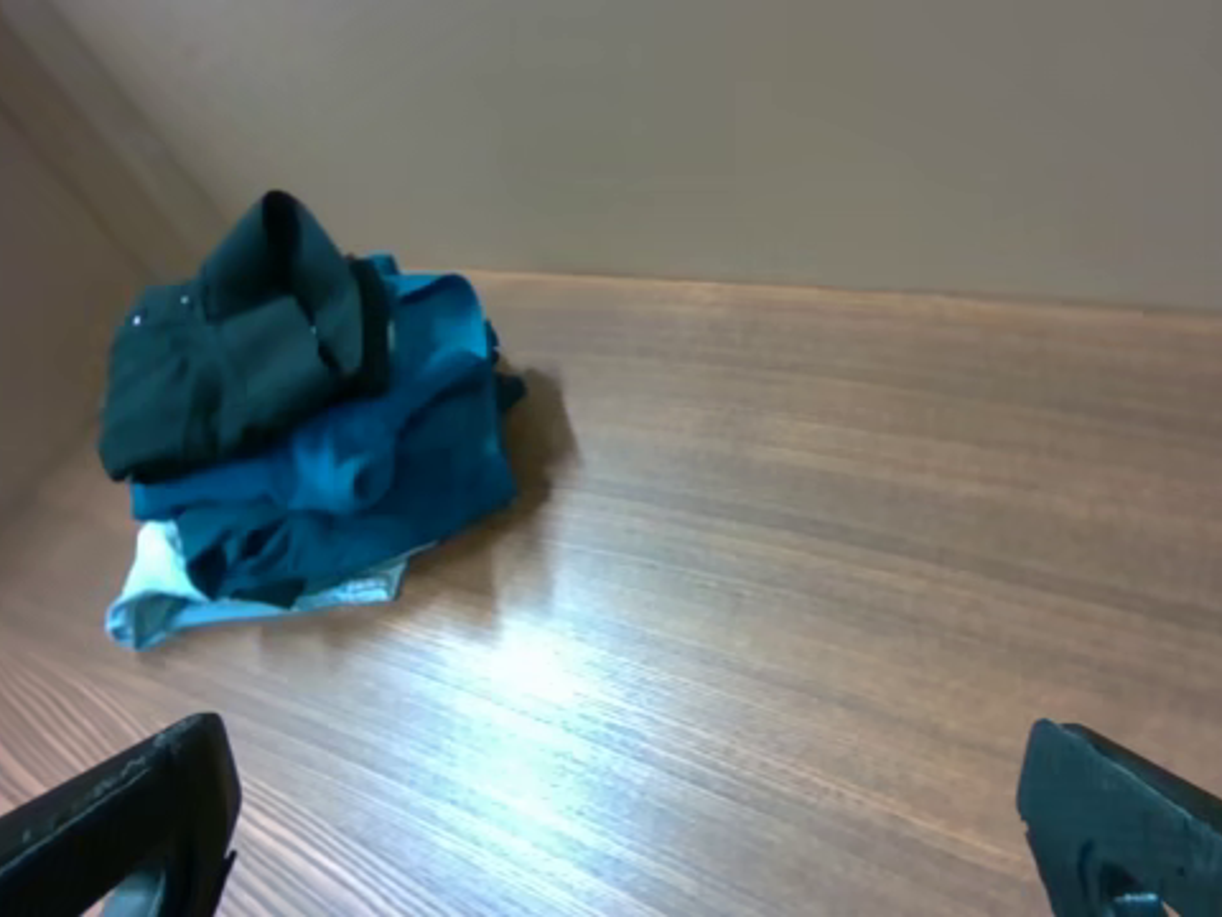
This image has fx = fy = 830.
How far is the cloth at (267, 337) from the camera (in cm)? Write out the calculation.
Real size ≈ 21.8 cm
Edge pixels: (106, 466), (361, 263)
Size in pixels = sqrt((361 - 106)^2 + (466 - 263)^2) = 326 px
Depth = focal length * real size / size in pixels = 830 * 21.8 / 326 = 55.5 cm
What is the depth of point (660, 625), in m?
0.516
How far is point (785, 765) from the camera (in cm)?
43.8
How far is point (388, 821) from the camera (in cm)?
48.9
